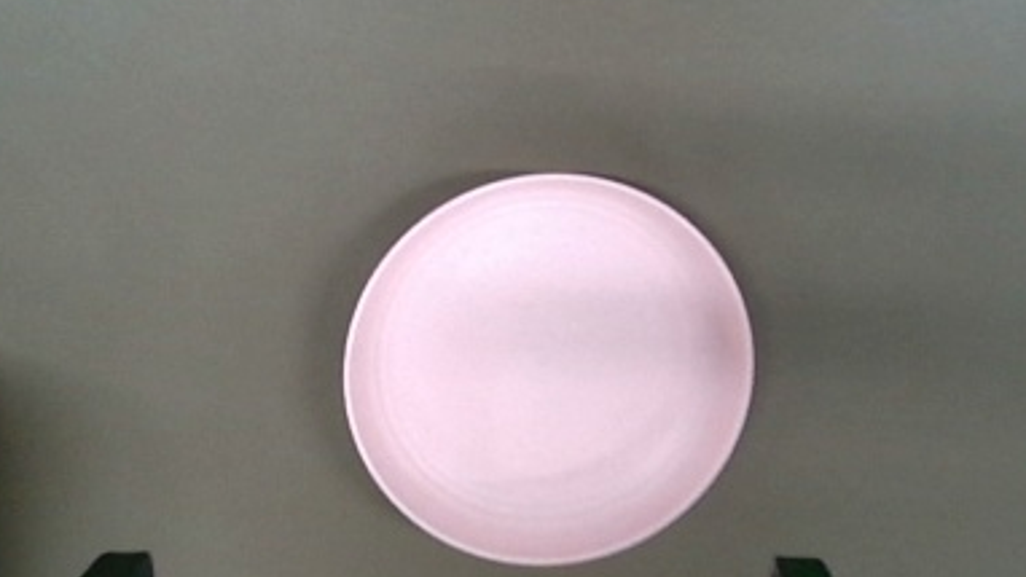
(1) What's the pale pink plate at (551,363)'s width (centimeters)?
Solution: My estimate is 20.0 centimeters.
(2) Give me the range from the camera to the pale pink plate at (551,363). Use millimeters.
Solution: 525 millimeters from the camera.
